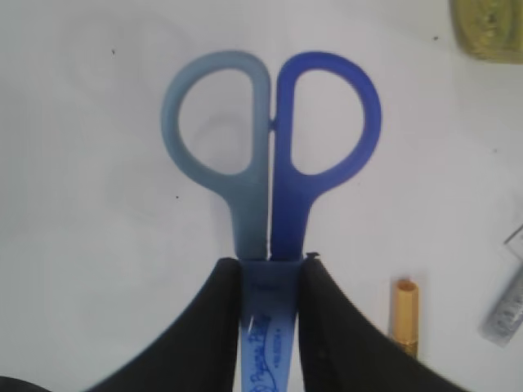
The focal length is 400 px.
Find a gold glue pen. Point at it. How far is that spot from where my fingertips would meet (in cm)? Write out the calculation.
Where the fingertips would meet: at (269, 288), depth: about 12.0 cm
Gold glue pen: at (405, 289), depth: about 21.2 cm
Forward = object depth - fingertip depth = 21.2 - 12.0 = 9.2 cm
Right of the fingertips: about 7.3 cm
Down from the fingertips: about 2.4 cm
Distance = sqrt(forward^2 + right^2 + down^2) = sqrt(9.2^2 + 7.3^2 + 2.4^2) = 12.0 cm
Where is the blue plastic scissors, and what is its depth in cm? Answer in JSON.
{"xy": [270, 279], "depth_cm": 11.0}
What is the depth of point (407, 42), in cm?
17.8
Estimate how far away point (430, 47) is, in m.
0.180
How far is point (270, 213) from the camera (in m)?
0.108
